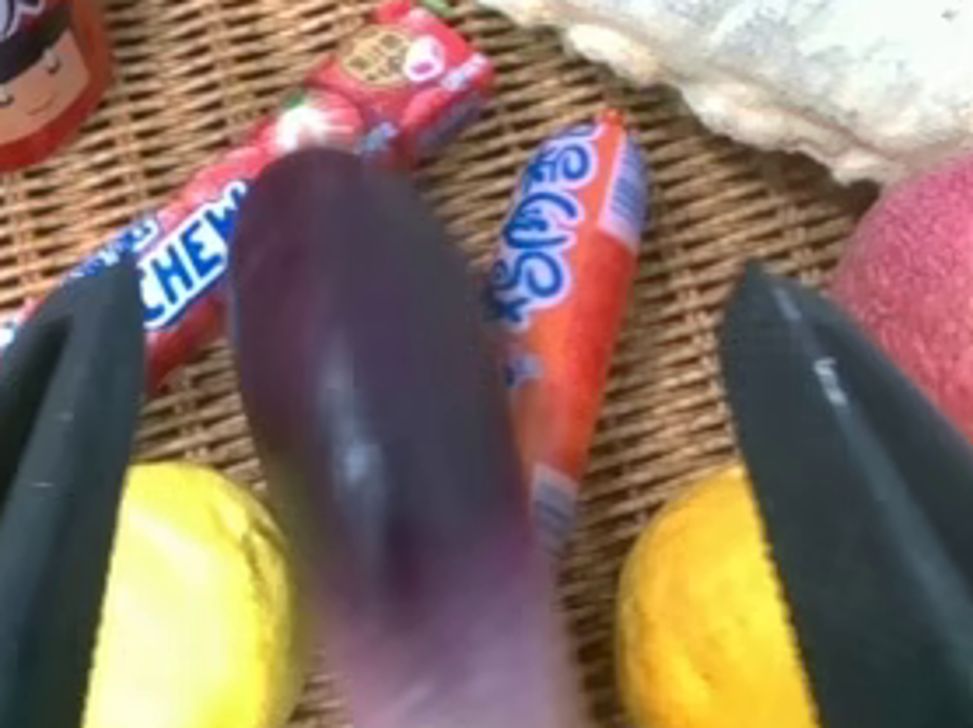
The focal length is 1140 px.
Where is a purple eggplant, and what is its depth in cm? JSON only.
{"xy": [358, 323], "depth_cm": 19.7}
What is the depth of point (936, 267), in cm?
20.2
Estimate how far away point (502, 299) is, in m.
0.231
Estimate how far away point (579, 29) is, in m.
0.252
